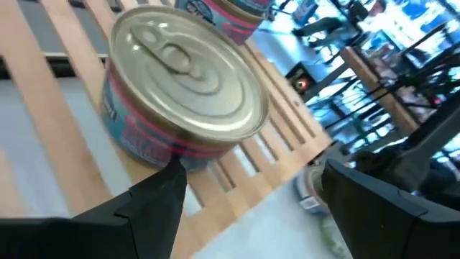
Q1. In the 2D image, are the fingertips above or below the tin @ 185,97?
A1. Below.

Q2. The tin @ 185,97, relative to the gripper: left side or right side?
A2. Left.

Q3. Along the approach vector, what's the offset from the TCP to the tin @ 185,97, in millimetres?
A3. About 8 mm.

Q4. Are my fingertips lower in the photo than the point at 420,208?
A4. No.

